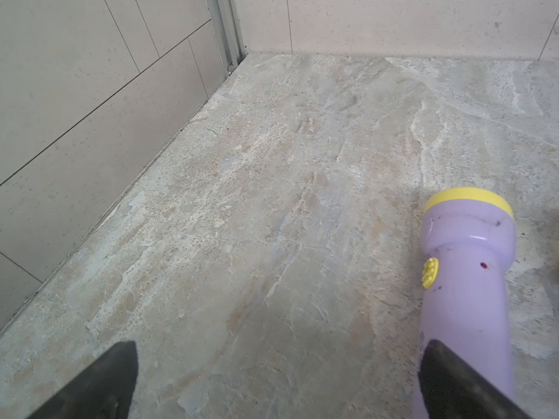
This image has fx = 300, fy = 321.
Is the bumpy yellow button at pixel 430,272 less than 0.07 meters away from the gripper tips or not?
=> Nope.
Is the end flashlight at pixel 464,294 less than 0.049 meters away from the gripper tips or not?
=> Nope.
